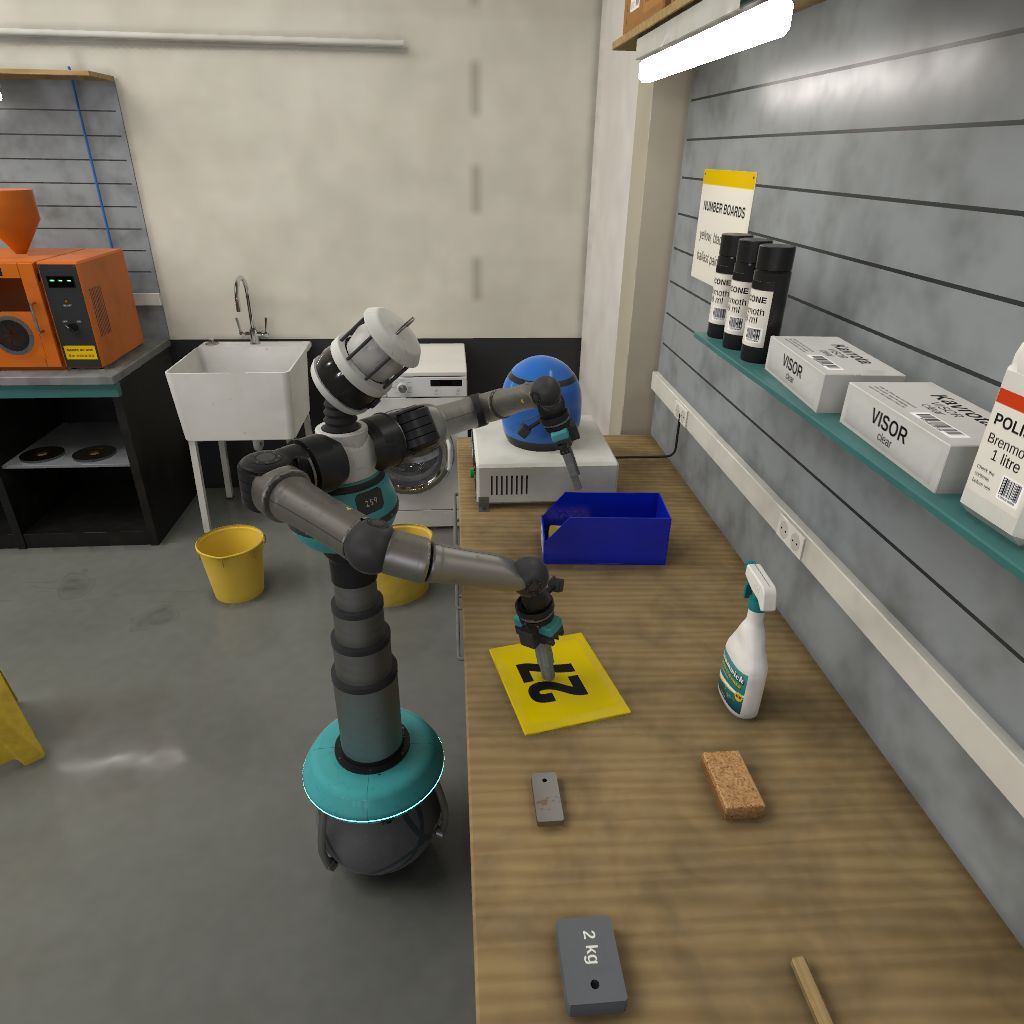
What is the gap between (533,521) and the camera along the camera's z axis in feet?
6.147

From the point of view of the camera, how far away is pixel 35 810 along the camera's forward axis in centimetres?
206.0

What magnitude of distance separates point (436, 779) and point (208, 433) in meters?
2.240

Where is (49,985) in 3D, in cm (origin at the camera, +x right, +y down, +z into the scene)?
(-109.9, 112.5, 163.1)

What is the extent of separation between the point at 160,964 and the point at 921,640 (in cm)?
185.1

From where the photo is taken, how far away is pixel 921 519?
104.8cm

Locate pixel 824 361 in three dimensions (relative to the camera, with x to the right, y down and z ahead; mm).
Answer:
(485, -234, 1066)

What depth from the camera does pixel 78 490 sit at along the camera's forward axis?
3799 millimetres

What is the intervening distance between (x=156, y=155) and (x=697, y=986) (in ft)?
12.497

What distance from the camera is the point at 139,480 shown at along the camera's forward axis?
3273 mm

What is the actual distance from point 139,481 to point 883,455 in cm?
328.7

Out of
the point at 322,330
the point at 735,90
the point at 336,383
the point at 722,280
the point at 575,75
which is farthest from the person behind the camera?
the point at 322,330

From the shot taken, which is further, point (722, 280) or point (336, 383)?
point (722, 280)

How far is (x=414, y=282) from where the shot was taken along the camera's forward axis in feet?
11.812

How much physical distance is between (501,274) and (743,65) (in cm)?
208.5

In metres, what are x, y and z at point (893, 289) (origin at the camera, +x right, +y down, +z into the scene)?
(0.612, -0.357, 1.100)

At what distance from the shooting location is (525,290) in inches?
144.34

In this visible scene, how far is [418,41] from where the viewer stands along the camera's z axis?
3.119 metres

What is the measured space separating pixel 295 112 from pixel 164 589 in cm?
228.8

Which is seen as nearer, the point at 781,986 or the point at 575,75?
the point at 781,986

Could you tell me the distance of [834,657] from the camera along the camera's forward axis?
1.301 meters

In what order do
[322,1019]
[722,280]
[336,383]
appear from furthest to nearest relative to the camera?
[322,1019], [722,280], [336,383]

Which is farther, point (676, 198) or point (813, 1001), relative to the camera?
point (676, 198)
